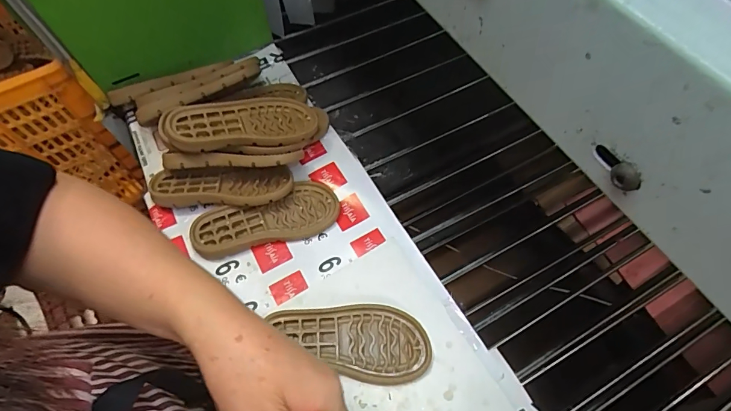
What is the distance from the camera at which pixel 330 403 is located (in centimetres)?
22.6

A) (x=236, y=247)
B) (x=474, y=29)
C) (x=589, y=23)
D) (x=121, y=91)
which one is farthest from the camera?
(x=121, y=91)

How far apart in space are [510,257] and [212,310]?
950 mm

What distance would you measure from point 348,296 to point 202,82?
0.349 meters

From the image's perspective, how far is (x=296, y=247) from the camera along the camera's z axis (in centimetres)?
47.6

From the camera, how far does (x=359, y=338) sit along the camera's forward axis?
41.1 cm

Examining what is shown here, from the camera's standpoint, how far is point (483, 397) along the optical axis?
0.385 metres

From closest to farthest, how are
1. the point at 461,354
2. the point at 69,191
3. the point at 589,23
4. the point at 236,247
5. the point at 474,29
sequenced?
the point at 589,23, the point at 474,29, the point at 69,191, the point at 461,354, the point at 236,247

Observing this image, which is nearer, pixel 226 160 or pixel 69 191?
pixel 69 191

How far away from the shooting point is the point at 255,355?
0.220 meters

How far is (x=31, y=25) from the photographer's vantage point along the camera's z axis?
0.496 metres

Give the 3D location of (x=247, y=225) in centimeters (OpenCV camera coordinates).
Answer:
(-14.3, 2.4, 47.8)

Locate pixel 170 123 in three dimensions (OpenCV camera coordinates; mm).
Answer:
(-228, -95, 462)

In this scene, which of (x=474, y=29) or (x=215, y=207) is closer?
(x=474, y=29)

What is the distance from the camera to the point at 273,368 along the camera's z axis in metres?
0.220

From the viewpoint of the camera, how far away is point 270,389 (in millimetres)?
213

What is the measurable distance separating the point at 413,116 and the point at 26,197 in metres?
0.521

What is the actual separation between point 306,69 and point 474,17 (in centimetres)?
67.6

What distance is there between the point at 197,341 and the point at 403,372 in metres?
0.231

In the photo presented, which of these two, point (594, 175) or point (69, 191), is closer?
point (594, 175)

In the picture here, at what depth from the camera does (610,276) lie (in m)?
0.735

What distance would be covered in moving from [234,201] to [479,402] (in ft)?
1.133

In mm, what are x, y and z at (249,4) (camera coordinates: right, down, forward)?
(-174, -302, 595)
